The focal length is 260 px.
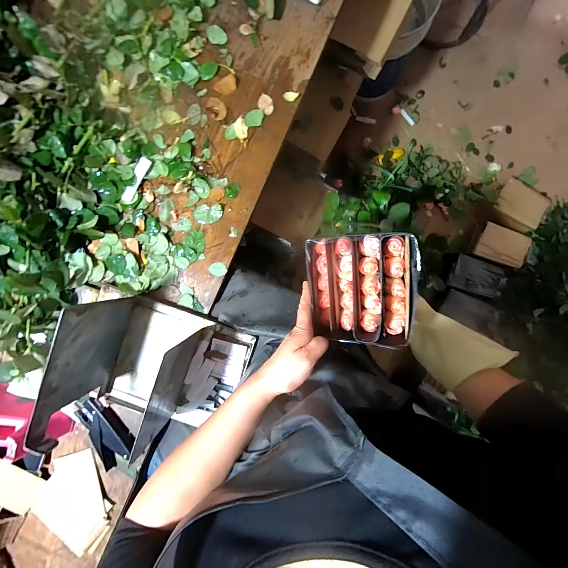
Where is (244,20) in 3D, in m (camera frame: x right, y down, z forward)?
(-0.074, -0.502, 0.499)

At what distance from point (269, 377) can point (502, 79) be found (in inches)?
65.56

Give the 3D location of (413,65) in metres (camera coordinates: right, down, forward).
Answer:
(0.596, -1.004, 1.205)

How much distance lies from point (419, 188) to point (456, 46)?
0.663 m

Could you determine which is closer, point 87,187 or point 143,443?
point 143,443

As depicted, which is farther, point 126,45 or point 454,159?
point 454,159

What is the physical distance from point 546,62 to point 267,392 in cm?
184.3

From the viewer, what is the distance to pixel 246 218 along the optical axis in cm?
51.6

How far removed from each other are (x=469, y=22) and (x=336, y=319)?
62.77 inches

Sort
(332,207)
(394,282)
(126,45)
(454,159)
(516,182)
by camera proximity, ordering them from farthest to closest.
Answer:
1. (454,159)
2. (516,182)
3. (332,207)
4. (126,45)
5. (394,282)

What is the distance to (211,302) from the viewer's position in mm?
528

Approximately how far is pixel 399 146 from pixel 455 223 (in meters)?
0.444

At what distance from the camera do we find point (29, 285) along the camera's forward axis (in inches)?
19.16

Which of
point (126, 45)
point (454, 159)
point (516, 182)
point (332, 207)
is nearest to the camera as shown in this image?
point (126, 45)

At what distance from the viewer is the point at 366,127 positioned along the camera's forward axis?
1.237 m

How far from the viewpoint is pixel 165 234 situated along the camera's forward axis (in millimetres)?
522

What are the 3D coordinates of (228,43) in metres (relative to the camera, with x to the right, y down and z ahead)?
(-0.106, -0.463, 0.504)

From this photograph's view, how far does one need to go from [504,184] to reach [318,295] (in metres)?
1.206

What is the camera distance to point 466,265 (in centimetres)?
112.6

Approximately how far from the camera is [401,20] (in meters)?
0.683

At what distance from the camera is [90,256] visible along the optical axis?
1.706 feet

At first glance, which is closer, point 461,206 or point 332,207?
point 332,207

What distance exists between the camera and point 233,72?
50.3 cm
